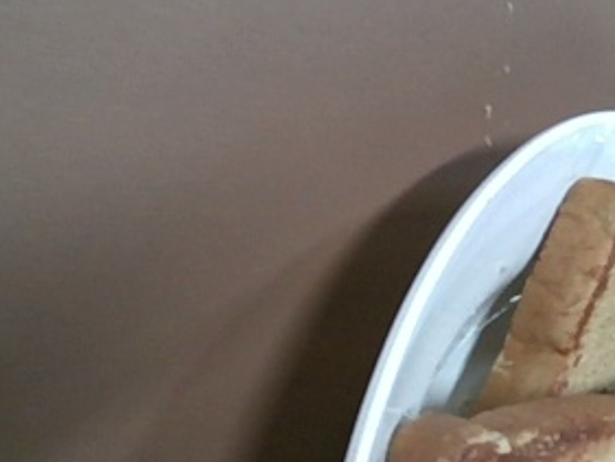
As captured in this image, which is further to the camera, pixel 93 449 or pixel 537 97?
pixel 537 97

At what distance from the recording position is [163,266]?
0.14 meters

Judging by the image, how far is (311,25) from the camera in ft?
0.55

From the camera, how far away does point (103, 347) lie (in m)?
0.14

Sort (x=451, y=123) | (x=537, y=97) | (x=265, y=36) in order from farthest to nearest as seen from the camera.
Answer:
1. (x=537, y=97)
2. (x=451, y=123)
3. (x=265, y=36)

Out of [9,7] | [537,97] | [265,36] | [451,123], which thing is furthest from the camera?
[537,97]

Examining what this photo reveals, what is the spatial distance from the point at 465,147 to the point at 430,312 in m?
0.06

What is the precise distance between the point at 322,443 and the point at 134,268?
2.20 inches

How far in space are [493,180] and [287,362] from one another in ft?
0.17

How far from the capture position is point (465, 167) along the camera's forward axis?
0.660ft

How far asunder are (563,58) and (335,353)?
0.11 metres

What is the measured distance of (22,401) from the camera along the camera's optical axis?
0.13 metres

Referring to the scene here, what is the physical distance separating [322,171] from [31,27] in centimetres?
6.0

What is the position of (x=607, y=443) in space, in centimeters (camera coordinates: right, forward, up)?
(6.0, 16.1, -4.2)

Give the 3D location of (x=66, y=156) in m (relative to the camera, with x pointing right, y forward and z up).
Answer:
(-0.036, 0.134, 0.011)

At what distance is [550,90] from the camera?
22.6 cm

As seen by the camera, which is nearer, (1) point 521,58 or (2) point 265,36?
(2) point 265,36

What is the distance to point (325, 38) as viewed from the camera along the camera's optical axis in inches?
6.69

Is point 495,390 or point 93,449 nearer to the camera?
point 93,449

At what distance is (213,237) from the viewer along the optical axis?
152 mm

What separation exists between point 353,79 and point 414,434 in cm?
7.3

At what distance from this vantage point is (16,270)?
5.04 inches

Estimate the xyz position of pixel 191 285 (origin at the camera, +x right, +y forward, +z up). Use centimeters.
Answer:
(-2.0, 14.8, -1.0)
